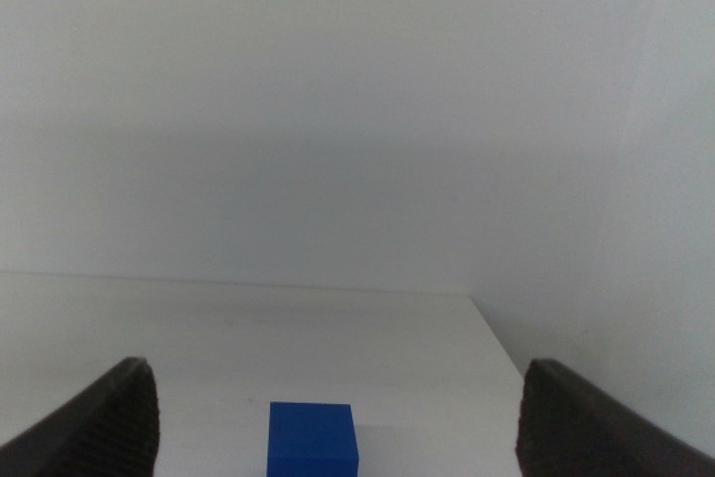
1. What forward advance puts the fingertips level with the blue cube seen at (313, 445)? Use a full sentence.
Along the tool axis, the blue cube seen at (313, 445) sits beyond the tool tip by 6.8 in.
